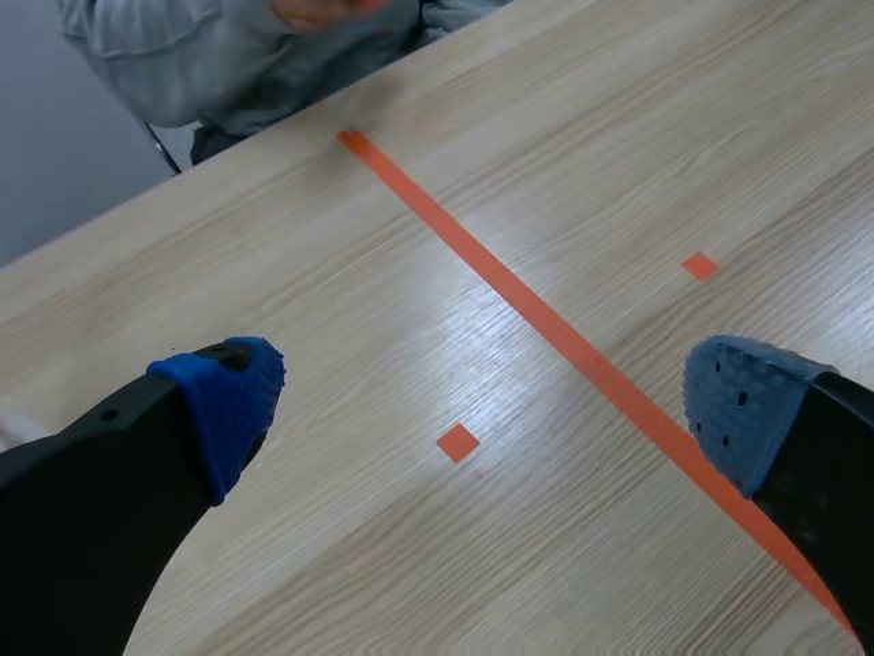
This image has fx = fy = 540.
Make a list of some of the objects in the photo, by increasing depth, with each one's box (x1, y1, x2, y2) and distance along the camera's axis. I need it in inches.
- orange tape strip: [337, 131, 852, 630], 12.4 in
- orange square sticker: [438, 424, 479, 463], 13.2 in
- orange square sticker: [683, 251, 718, 280], 15.1 in

